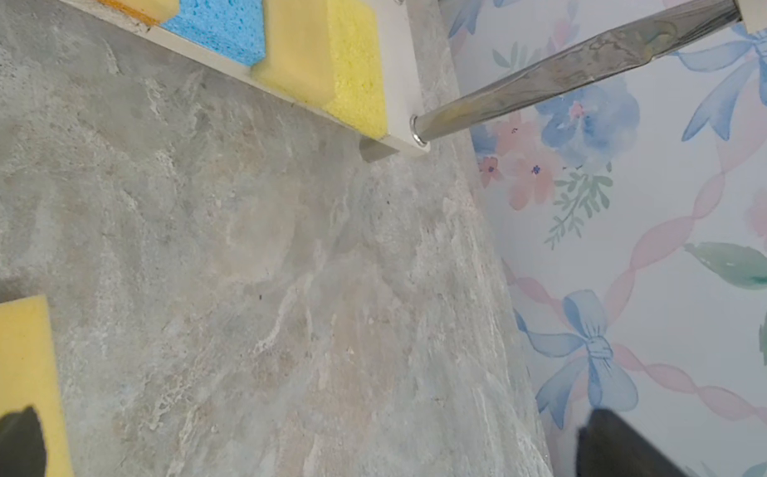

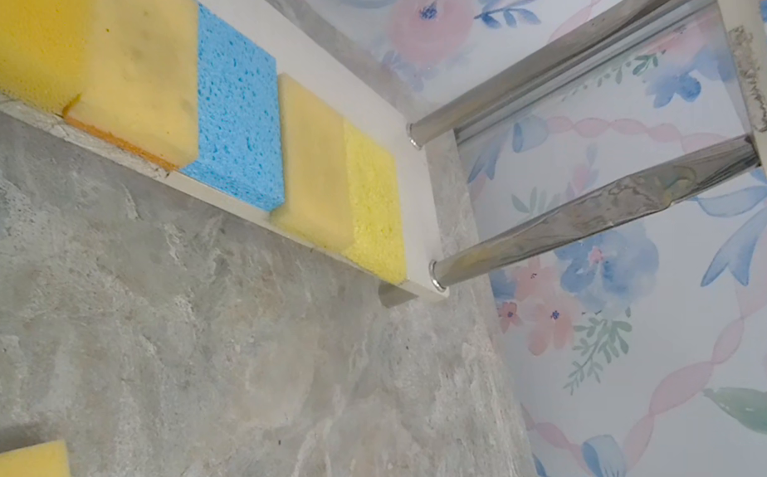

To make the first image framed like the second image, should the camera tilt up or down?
up

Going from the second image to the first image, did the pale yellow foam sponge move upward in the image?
yes

